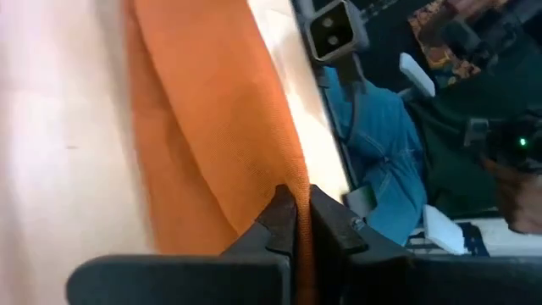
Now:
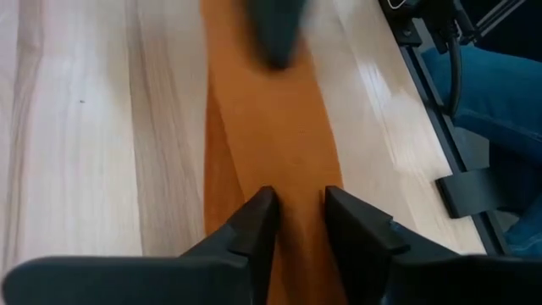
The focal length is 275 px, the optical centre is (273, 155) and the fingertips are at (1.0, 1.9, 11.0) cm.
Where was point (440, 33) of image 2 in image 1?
[346, 86]
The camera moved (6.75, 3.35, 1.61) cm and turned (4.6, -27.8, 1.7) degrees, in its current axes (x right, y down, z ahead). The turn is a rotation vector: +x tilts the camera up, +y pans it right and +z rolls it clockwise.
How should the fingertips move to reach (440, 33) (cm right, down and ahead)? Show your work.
Same point in image 1: (346, 86)
Lens distortion: small
Corrected for the turn = (346, 86) rotated by (-4.6, 27.8, -1.7) degrees = (520, 87)
Parallax in x = 520 - 440 = 80 px
Pixels from centre = 520 - 273 = 247 px
Depth = (focal length * move right - pixels from centre * move ahead) / parallax = (275 * 6.75 - 247 * 1.61) / 80 = (1856.25 - 397.67) / 80 = 1458.58 / 80 = 18.2 cm
Right of the camera: about 11.2 cm
Down from the camera: about -8.2 cm
Offset = (right, down, depth) - fingertips = (11.2, -8.2, 18.2) - (1.0, 1.9, 11.0) = (10.2, -10.1, 7.2) cm
If I closed now, would that point be between the fingertips? no
